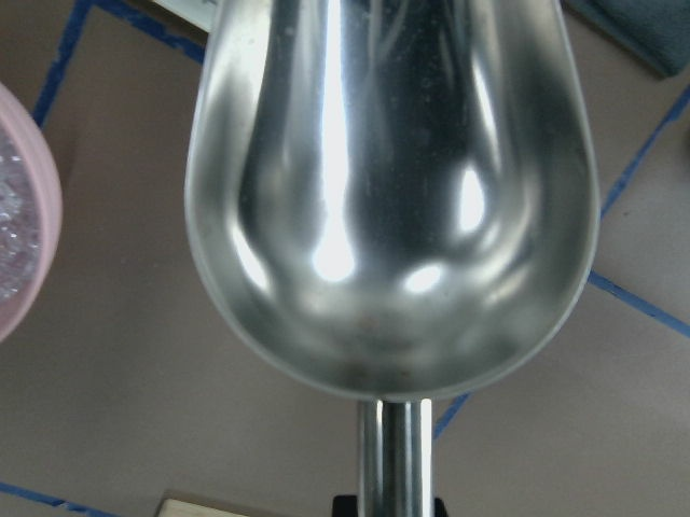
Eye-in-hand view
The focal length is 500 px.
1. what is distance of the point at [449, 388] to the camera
Around 12.5 centimetres.
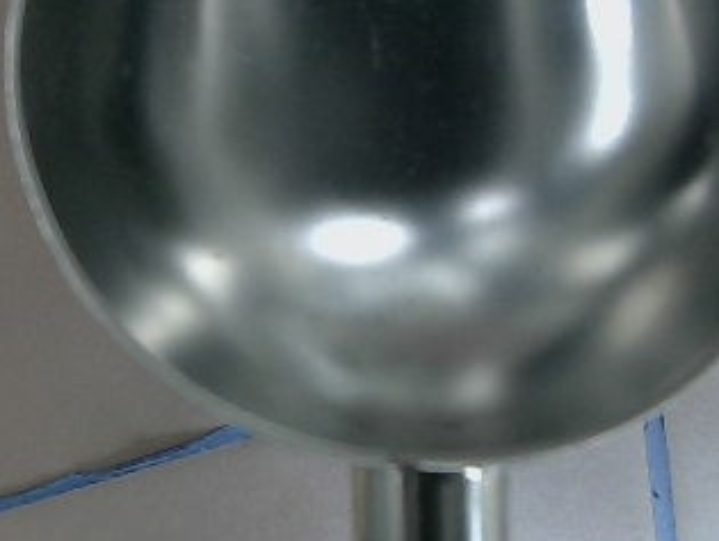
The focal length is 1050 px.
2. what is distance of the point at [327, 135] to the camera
Around 12.9 centimetres.
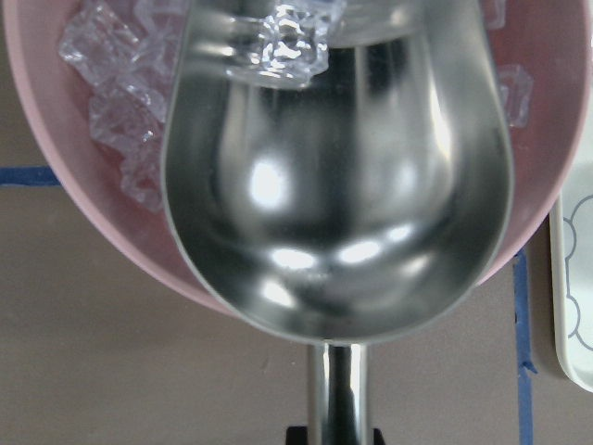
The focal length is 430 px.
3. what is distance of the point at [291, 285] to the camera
Around 12.7 centimetres.
